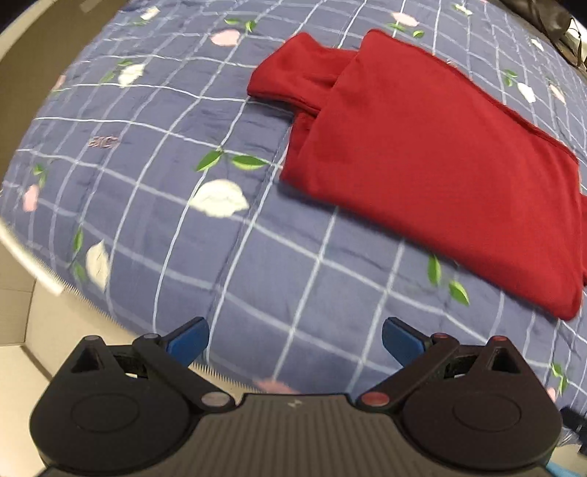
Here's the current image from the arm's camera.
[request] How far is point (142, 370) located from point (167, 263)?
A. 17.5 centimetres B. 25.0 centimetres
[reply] A
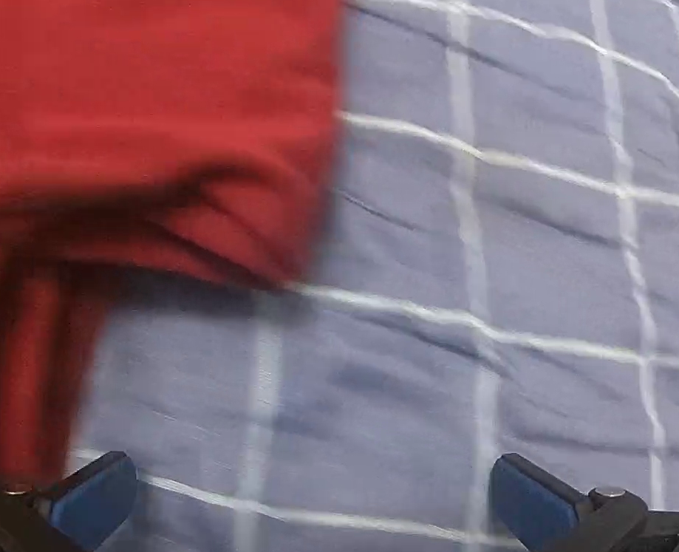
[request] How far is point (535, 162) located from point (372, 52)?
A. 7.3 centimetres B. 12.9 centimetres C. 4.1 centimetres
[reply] A
